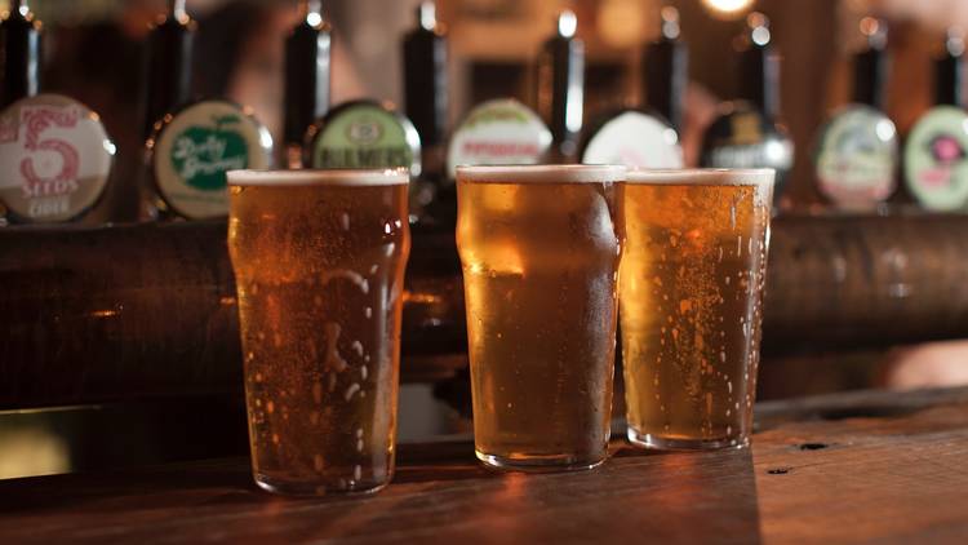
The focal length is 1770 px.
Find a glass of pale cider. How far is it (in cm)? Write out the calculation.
Position in the image: (319, 323)
Edges: (316, 171), (324, 493)
Size in pixels = √((324 - 316)² + (493 - 171)²) = 322 px
Physical size ≈ 16.0 cm
Depth = focal length × physical size / size in pixels = 1770 × 16.0 / 322 = 88.0 cm
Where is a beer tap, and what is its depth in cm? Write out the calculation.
Position in the image: (861, 133)
Edges: (851, 208), (877, 20)
Size in pixels = √((877 - 851)² + (208 - 20)²) = 190 px
Physical size ≈ 14.4 cm
Depth = focal length × physical size / size in pixels = 1770 × 14.4 / 190 = 134.1 cm
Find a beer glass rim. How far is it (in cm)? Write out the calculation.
Position in the image: (320, 177)
Edges: (227, 177), (409, 177)
Size in pixels = 409 - 227 = 182 px
Physical size ≈ 9.0 cm
Depth = focal length × physical size / size in pixels = 1770 × 9.0 / 182 = 87.5 cm
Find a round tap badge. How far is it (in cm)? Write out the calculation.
Position in the image: (205, 155)
Edges: (163, 198), (248, 114)
Size in pixels = √((248 - 163)² + (198 - 114)²) = 120 px
Physical size ≈ 7.2 cm
Depth = focal length × physical size / size in pixels = 1770 × 7.2 / 120 = 106.2 cm
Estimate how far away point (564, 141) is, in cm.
121.4
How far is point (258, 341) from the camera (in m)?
0.881
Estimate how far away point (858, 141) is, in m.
1.336
